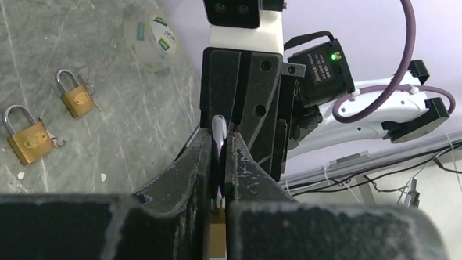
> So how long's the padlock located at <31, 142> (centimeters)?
close to 6 centimeters
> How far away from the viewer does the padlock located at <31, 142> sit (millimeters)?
325 millimeters from the camera.
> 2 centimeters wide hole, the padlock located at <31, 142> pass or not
No.
